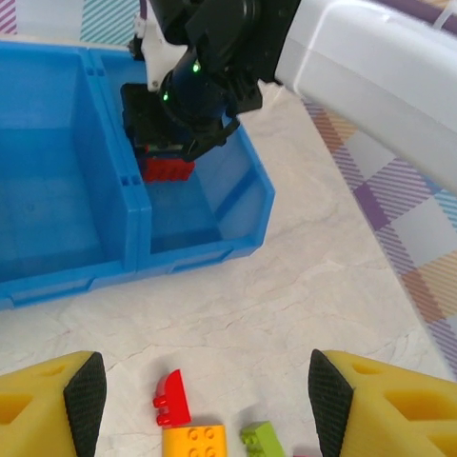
### Which arrow key, right or left, moves a cursor on this image from the lime brick @ column 266, row 440 toward the small red brick @ column 171, row 400?
Left.

### In which direction, rightward or leftward from the camera, would a sideways sweep of the orange brick @ column 195, row 440 bring it into contact with the lime brick @ column 266, row 440?
Rightward.

